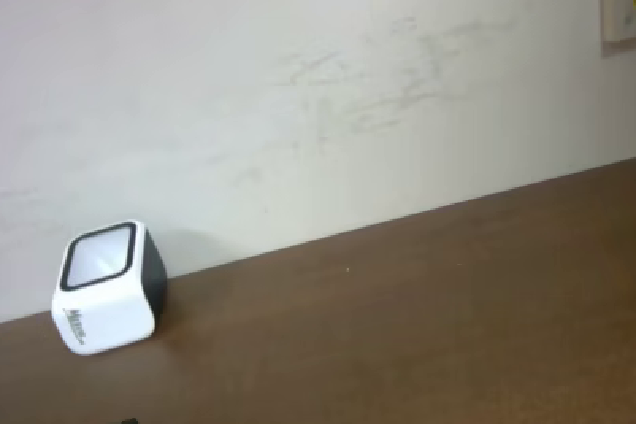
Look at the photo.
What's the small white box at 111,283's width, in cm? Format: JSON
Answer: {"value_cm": 11.5}
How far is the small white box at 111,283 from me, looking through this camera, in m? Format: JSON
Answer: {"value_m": 0.497}
